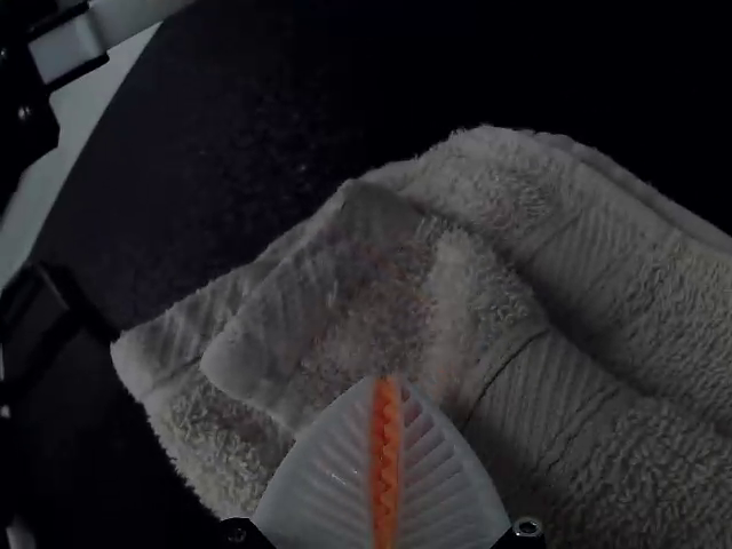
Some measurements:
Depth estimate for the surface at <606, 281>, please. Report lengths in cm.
14.0 centimetres.
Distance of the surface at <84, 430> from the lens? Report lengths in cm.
30.2 centimetres.
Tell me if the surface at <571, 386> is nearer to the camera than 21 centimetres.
Yes.
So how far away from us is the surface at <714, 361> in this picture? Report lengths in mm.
120 millimetres.
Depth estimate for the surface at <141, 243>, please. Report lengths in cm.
31.7 centimetres.
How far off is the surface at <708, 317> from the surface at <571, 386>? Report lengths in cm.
3.8 centimetres.
